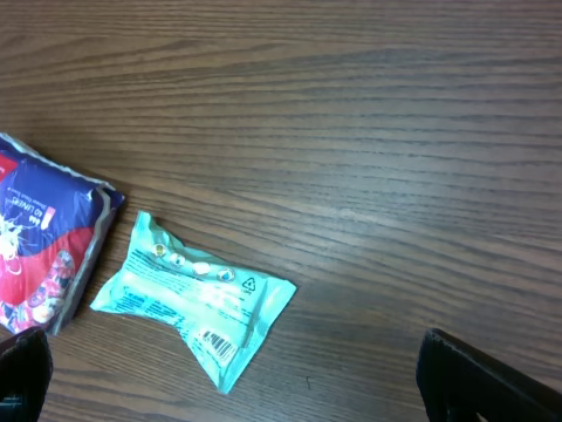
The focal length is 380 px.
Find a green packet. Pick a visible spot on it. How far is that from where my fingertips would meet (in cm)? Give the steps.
Where the fingertips would meet: pixel (231, 349), depth ~ 9.5 cm
Green packet: pixel (177, 286), depth ~ 26.3 cm
Ahead = object depth - fingertip depth = 26.3 - 9.5 = 16.8 cm
Right of the fingertips ~ -3.8 cm
Down from the fingertips ~ 1.9 cm
Straight-line distance = sqrt(ahead**2 + right**2 + down**2) = sqrt(16.8**2 + (-3.8)**2 + 1.9**2) = 17.3 cm
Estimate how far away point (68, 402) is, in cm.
31.6
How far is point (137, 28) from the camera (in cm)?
33.5
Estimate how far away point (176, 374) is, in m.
0.291
